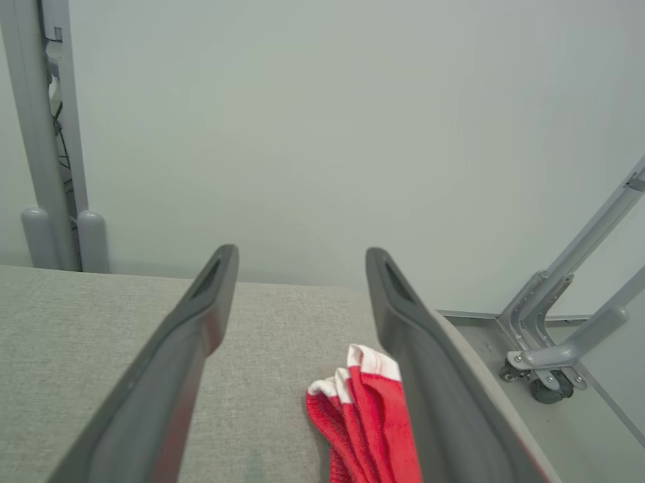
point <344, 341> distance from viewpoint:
11.9 in.
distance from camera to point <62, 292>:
10.5 in.
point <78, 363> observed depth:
8.4 in.
